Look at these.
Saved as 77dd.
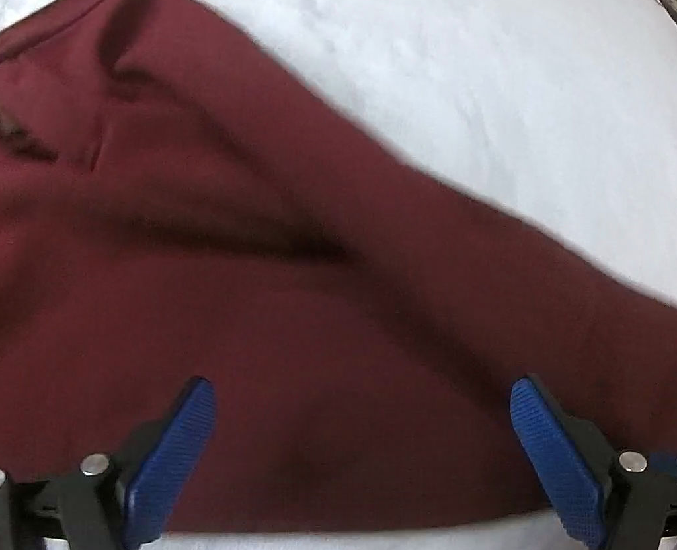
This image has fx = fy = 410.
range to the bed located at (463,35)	369 millimetres
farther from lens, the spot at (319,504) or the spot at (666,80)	The spot at (666,80)
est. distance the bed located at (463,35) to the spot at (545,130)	140 millimetres
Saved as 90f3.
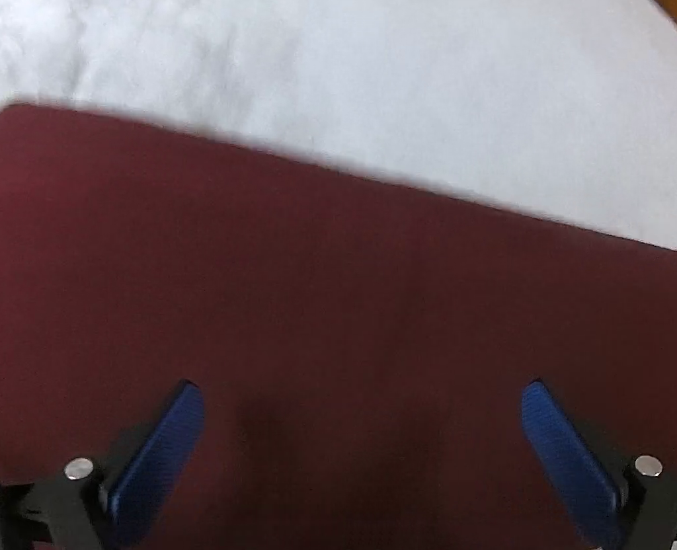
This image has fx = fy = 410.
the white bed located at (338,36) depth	269 millimetres
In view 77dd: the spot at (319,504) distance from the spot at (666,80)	858 millimetres
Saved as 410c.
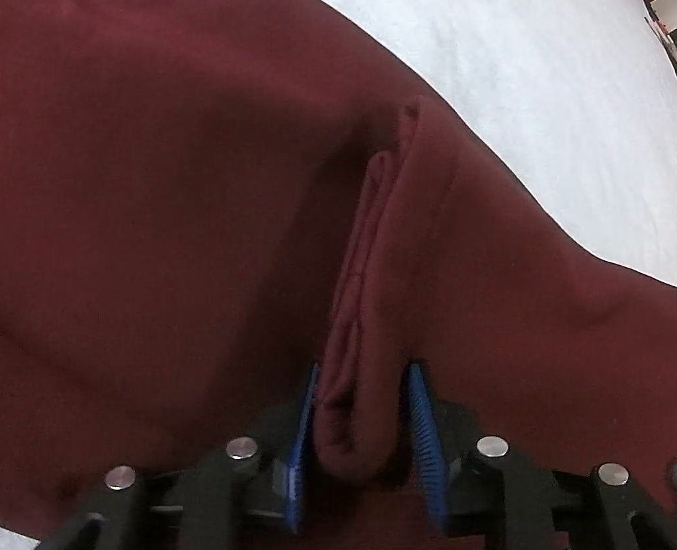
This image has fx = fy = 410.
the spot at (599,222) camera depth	275 millimetres
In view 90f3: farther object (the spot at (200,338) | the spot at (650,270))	The spot at (650,270)
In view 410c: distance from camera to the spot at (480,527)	64 millimetres
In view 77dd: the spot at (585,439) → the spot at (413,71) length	320 millimetres
